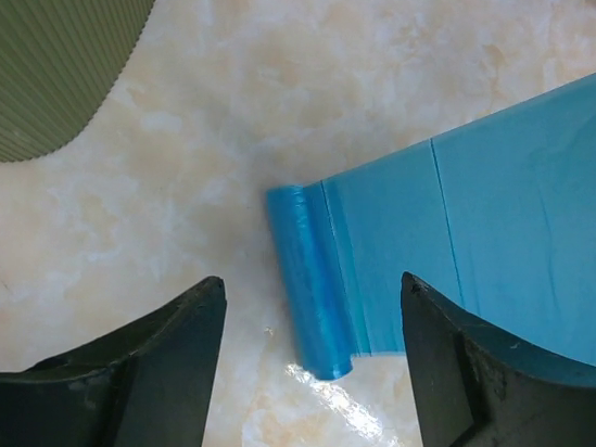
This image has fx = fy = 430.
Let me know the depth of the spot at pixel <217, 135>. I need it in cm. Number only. 28.5
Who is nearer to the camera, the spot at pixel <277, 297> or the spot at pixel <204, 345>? spot at pixel <204, 345>
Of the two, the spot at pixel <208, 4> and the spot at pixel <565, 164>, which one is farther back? spot at pixel <208, 4>
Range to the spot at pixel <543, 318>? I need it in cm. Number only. 16.9
